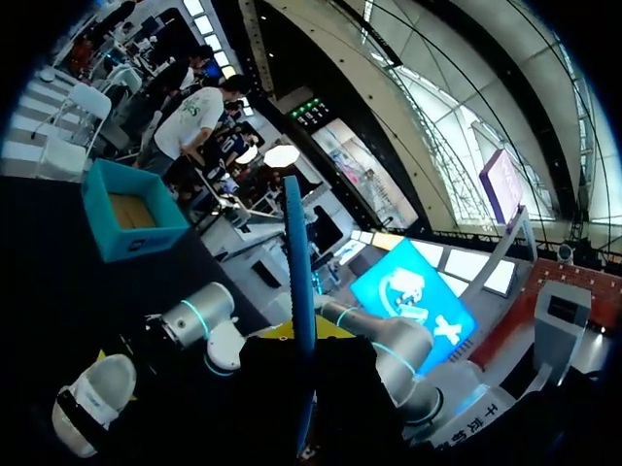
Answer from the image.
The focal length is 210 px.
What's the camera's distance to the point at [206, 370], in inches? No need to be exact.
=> 18 in
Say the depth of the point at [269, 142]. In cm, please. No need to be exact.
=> 594 cm
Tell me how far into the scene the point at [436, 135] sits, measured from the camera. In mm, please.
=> 4042 mm
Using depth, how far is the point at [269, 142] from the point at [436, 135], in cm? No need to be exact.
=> 492 cm
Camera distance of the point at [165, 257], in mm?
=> 650 mm
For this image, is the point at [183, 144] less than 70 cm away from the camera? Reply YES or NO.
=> NO
